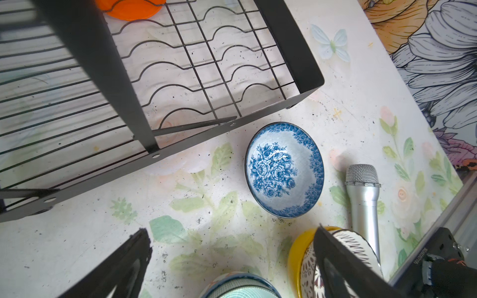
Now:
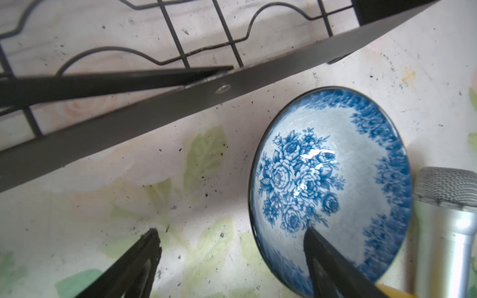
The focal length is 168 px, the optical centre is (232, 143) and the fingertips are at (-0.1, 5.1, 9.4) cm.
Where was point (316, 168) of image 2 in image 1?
[282, 165]
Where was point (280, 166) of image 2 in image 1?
[261, 163]
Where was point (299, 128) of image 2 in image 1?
[270, 142]
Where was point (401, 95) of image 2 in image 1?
[333, 124]
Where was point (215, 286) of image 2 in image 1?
[228, 231]
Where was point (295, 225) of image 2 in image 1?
[271, 194]
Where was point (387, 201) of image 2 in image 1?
[314, 176]
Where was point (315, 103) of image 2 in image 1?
[274, 129]
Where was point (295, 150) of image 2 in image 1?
[269, 154]
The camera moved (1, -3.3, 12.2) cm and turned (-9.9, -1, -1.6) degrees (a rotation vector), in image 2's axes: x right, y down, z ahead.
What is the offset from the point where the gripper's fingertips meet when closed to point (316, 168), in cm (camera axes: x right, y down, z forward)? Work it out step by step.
Same point in image 1: (282, 165)
Lens distortion: small
Corrected for the turn = (282, 165) rotated by (9.9, 1, 1.6) degrees = (285, 137)
Parallax in x = 285 − 316 = -31 px
Pixels from centre = 285 − 232 = 53 px
Depth = (focal length × move right − pixels from centre × move ahead) / parallax = (168 × 1 − 53 × 12.2) / (-31) = (168 − 646.6) / (-31) = -478.6 / (-31) = 15.4 cm
Right of the camera = (x − centre x) × depth / focal length = (316 − 232) × 15.4 / 168 = 7.7 cm
Down from the camera = (y − centre y) × depth / focal length = (168 − 143) × 15.4 / 168 = 2.3 cm
From the fingertips = (right, down, depth) − fingertips = (7.7, 2.3, 15.4) − (-0.1, 5.1, 9.4) = (7.8, -2.8, 6.0) cm
Between the fingers? no
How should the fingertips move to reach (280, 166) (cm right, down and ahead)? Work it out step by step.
Same point in image 1: (261, 163)
Lens distortion: small
Corrected for the turn = (261, 163) rotated by (9.9, 1, 1.6) degrees = (264, 135)
Parallax in y = 135 − 166 = -31 px
Pixels from centre = 135 − 143 = -8 px
Depth = (focal length × move down − pixels from centre × move ahead) / parallax = (168 × (-3.3) − (-8) × 12.2) / (-31) = (-554.4 − (-97.6)) / (-31) = -456.8 / (-31) = 14.7 cm
Right of the camera = (x − centre x) × depth / focal length = (280 − 232) × 14.7 / 168 = 4.2 cm
Down from the camera = (y − centre y) × depth / focal length = (166 − 143) × 14.7 / 168 = 2.0 cm
From the fingertips = (right, down, depth) − fingertips = (4.2, 2.0, 14.7) − (-0.1, 5.1, 9.4) = (4.3, -3.1, 5.3) cm
Between the fingers? no
